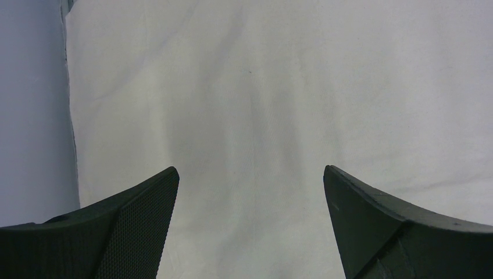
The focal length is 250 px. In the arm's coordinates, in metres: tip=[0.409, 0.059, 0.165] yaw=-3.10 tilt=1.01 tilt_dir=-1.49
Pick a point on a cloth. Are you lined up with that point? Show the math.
Cloth: at (245, 91)
Spot straight below the gripper: (259, 172)
Offset right in the picture ≈ -0.016 m
Offset up in the picture ≈ 0.095 m
Picture right, in the arm's axes = (cos(yaw), sin(yaw)) = (cos(-3.10), sin(-3.10)) = (-0.999, -0.042)
Picture up, in the arm's axes = (-sin(yaw), cos(yaw)) = (0.042, -0.999)
Move = offset right * picture right + offset up * picture up = -0.016 * (-0.999, -0.042) + 0.095 * (0.042, -0.999) = (0.020, -0.094) m
Goal = tip + move = (0.409, 0.059) + (0.020, -0.094) = (0.429, -0.035) m
Length of the move = sqrt(0.020^2 + (-0.094)^2) = 0.096 m
Lined up (within 0.02 m)? 0.096 >= 0.02, so no
